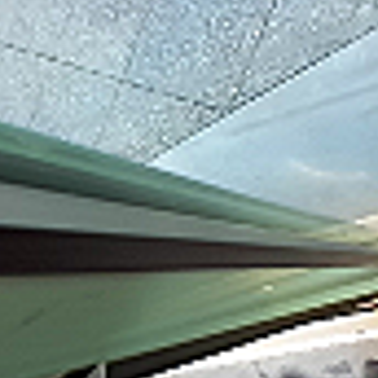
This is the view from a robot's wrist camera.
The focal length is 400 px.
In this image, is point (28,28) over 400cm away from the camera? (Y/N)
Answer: N
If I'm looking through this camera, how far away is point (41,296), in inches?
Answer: Close to 6.5in.
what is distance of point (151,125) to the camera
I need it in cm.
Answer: That's 130.8cm.
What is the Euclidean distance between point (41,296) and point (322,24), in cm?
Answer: Around 105.1cm.
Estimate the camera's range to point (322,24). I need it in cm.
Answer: That's 101.8cm.
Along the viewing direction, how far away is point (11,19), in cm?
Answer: 155.1cm.
